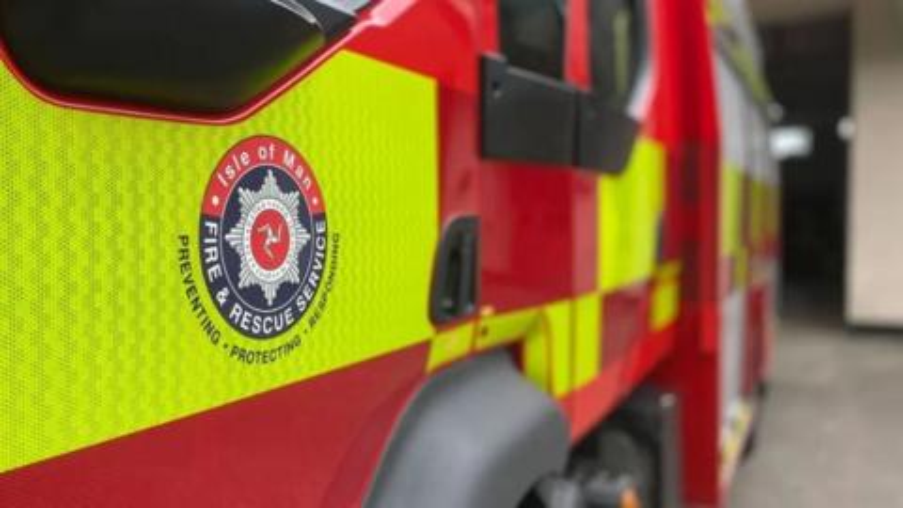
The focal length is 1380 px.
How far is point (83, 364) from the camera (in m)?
1.98
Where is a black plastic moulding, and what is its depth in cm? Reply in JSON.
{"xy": [550, 121], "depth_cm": 308.6}
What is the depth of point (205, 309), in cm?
213.2
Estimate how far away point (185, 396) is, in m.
2.11
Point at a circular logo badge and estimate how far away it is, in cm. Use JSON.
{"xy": [262, 238], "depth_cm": 220.7}
